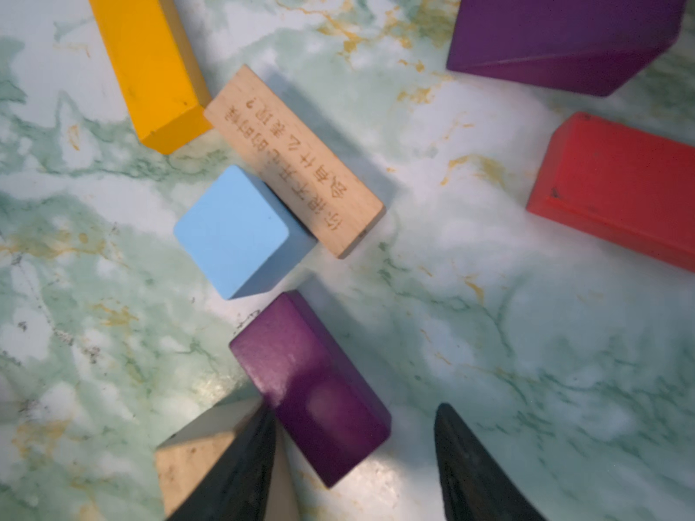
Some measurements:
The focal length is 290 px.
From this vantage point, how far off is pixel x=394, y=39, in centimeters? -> Approx. 11.9 centimeters
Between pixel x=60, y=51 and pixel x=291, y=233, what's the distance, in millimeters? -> Approx. 154 millimeters
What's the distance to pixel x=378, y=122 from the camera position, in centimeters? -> Approx. 11.9 centimeters
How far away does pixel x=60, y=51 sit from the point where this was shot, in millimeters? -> Approx. 139 millimeters
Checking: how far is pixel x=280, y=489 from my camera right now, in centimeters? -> Approx. 10.9 centimeters
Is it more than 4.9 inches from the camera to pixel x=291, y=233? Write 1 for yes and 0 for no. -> 0
